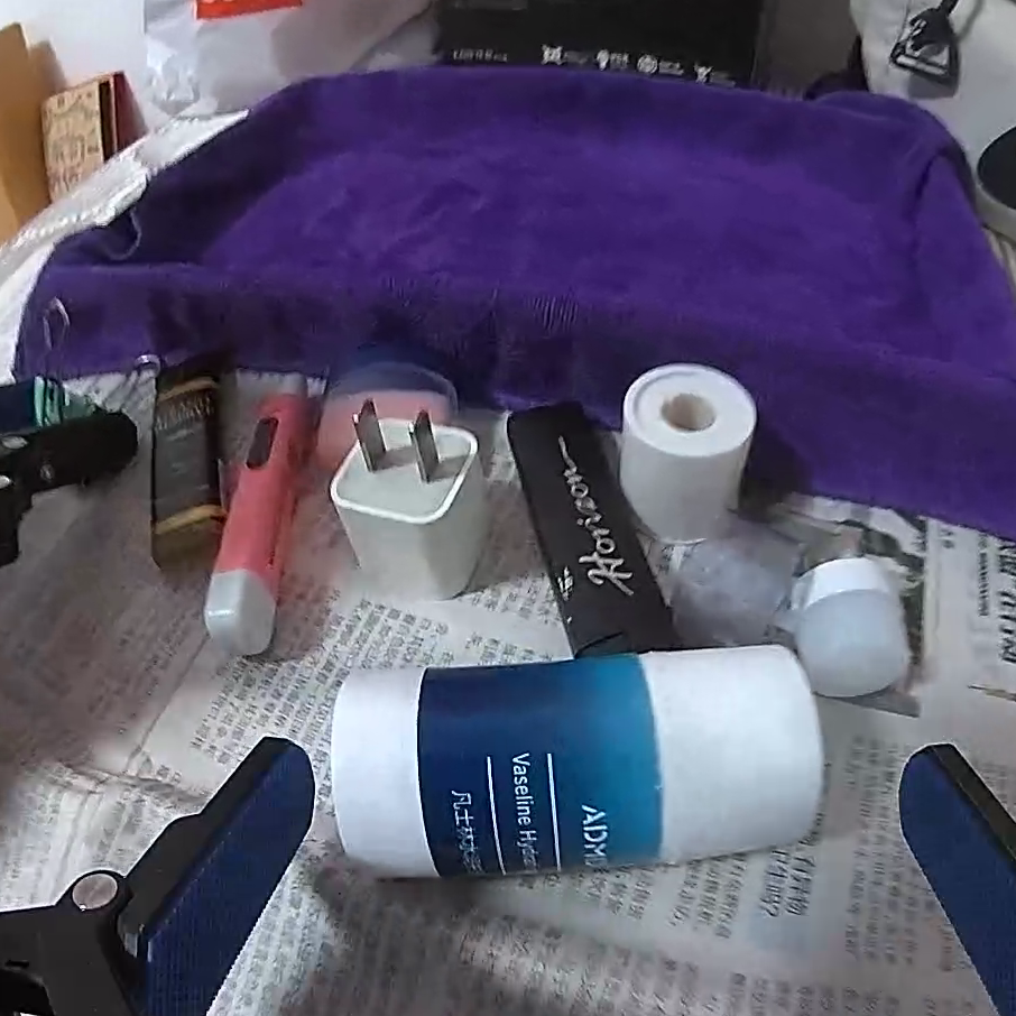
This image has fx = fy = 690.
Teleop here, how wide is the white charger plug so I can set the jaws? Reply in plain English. The white charger plug is approximately 35 mm in width.
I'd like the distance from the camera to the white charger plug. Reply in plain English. In this image, the depth of the white charger plug is roughly 134 mm.
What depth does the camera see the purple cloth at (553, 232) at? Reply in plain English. The depth of the purple cloth at (553, 232) is 237 mm.
